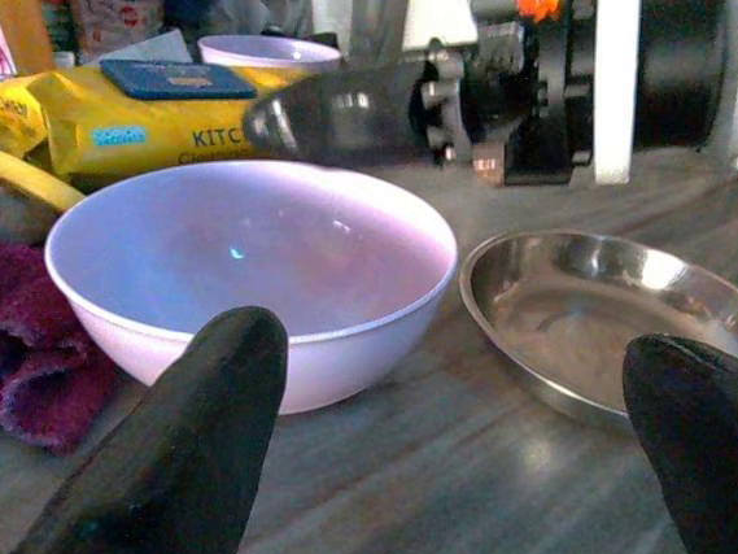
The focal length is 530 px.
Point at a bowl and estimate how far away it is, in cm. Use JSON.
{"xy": [332, 249], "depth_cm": 25.6}
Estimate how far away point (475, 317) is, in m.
0.23
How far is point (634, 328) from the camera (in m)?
0.28
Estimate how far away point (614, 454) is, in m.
0.21
